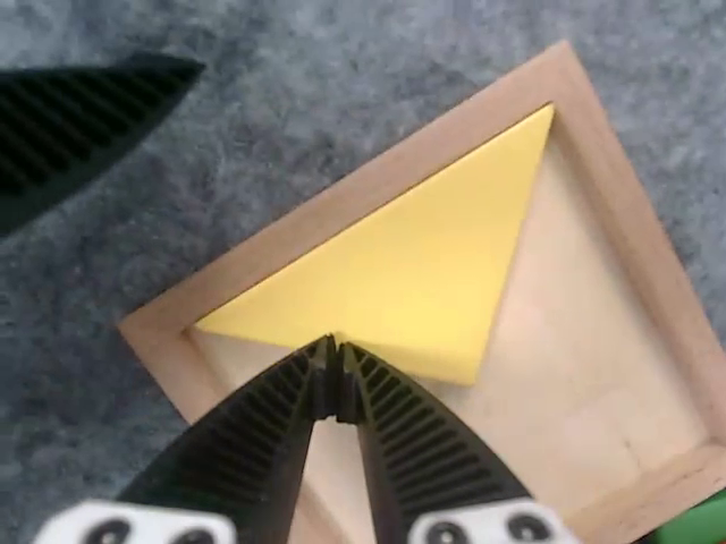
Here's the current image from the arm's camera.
Estimate depth: the square wooden tray at pixel <339, 213>.
0.120 m
Calculate the distance from the square wooden tray at pixel <339, 213> to the point at <386, 268>.
0.017 m
Please tell me the depth of the point at <135, 317> as seen from the camera.
0.122 m
The point at <83, 416> — depth?
0.136 m
Checking: how far is the point at <160, 432> from the point at <455, 18>?
0.128 m
Depth of the point at <573, 328> from the viewer?
0.136 m
So how much further back is the point at <455, 18> than the point at <167, 516>, then?
0.051 m
Please give distance of the point at <167, 516> from the point at <135, 317>.
0.060 m
